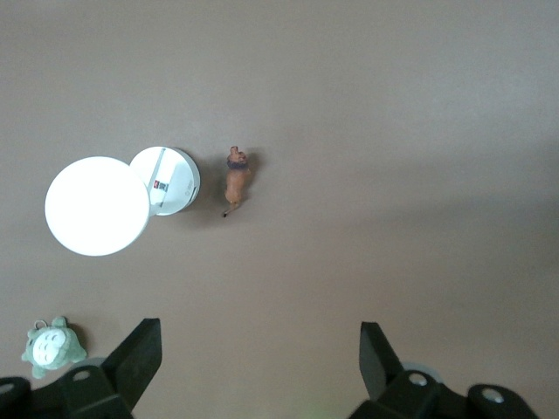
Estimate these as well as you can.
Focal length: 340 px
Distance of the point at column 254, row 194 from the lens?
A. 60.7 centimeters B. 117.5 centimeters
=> A
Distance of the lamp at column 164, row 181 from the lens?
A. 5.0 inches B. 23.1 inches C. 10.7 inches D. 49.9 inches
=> B
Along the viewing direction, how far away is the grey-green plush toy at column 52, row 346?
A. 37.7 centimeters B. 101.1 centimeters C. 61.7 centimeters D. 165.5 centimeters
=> C
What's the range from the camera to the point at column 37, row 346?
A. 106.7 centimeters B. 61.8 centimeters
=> B
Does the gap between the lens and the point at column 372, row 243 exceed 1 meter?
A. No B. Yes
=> A
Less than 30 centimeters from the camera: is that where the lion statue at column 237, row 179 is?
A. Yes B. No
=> B
